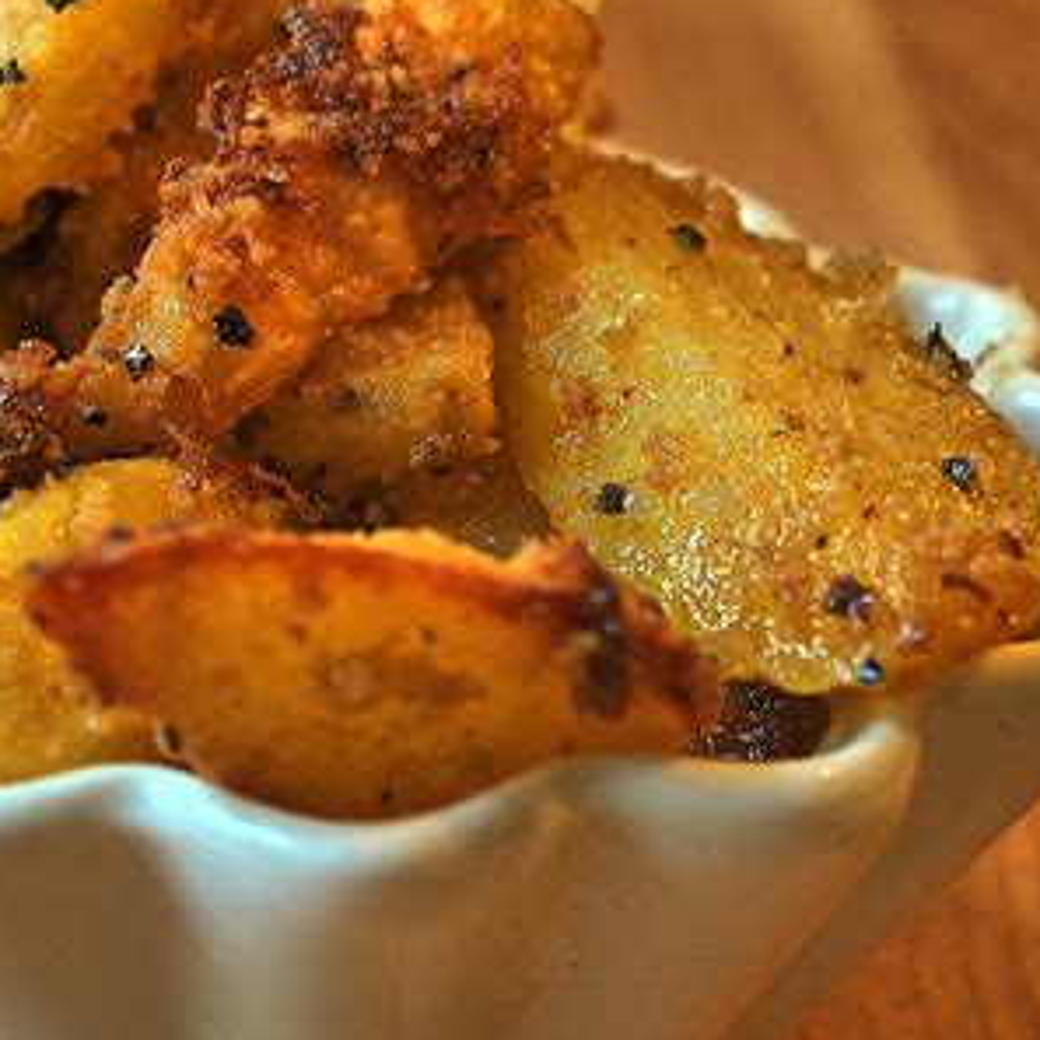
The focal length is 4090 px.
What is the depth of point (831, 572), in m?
0.374
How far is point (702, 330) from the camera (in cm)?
40.7
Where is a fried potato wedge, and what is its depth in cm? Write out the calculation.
Position in the image: (369, 663)
Opposite edges: (40, 621), (712, 691)
Size in the image = sqrt((712 - 40)^2 + (691 - 621)^2) = 676 px
True size ≈ 5.7 cm
Depth = focal length * true size / size in the image = 4090 * 5.7 / 676 = 34.5 cm
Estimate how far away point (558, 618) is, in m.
0.342
